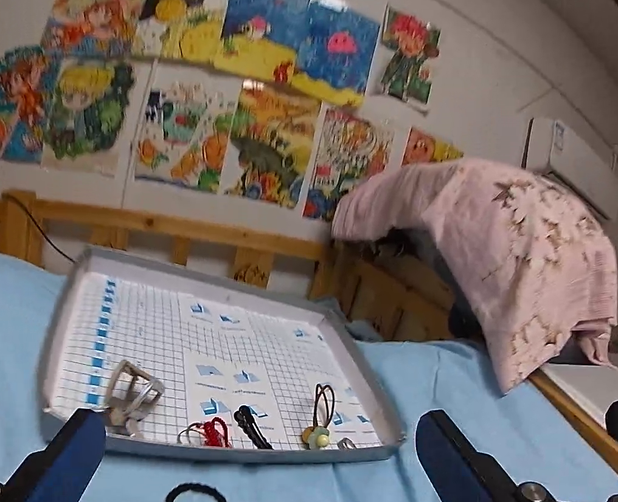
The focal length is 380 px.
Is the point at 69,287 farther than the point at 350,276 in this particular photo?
No

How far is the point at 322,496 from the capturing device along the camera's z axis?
0.27m

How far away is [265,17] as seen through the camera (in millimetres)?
1022

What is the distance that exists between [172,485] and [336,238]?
950mm

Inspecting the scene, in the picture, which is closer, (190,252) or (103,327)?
(103,327)

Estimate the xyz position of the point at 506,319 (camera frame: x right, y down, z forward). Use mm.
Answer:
(309, 93, 515)

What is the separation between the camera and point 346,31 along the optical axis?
1.11m

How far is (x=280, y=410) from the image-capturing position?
353mm

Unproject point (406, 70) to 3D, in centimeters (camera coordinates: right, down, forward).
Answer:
(35.9, -65.1, 120.3)

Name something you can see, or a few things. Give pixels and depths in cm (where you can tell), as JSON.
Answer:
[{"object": "metal clip", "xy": [134, 391], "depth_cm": 26.3}, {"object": "red cord", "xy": [214, 432]}, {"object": "wooden bed rail", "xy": [170, 236], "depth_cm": 107.1}, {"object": "green flower", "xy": [317, 434], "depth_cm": 31.8}, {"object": "pink cloth", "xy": [523, 254], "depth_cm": 55.6}, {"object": "black clip", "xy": [252, 425], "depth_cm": 31.1}]

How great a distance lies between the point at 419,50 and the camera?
1.20 m

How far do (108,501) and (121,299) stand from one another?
23.5 cm

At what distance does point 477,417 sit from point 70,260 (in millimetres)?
1137

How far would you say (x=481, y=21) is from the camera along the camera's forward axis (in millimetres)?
1237

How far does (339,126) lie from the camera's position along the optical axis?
3.896ft

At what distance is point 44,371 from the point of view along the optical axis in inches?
8.58

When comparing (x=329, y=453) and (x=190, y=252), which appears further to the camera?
(x=190, y=252)

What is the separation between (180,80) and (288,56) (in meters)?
0.34
